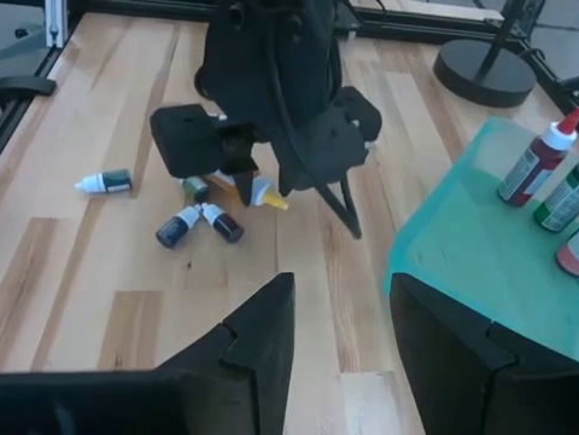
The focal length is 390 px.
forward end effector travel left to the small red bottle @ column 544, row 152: 0.292 m
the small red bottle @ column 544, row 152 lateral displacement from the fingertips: right by 0.227 m
